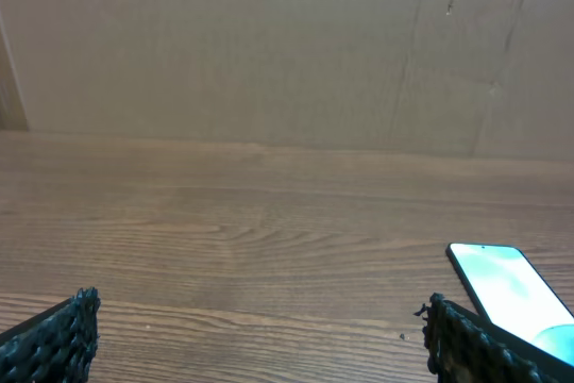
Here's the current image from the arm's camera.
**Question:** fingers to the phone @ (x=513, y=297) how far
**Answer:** I'd put it at 12.4 inches.

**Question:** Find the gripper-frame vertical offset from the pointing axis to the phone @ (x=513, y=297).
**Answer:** Shift 5.8 inches down.

